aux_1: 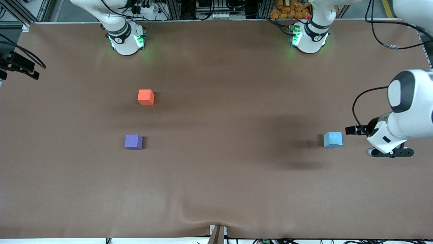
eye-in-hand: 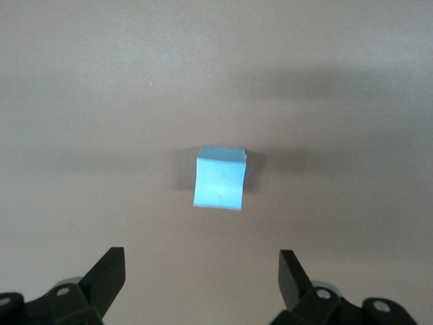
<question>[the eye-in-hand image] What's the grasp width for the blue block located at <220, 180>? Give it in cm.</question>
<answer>About 5.8 cm.</answer>
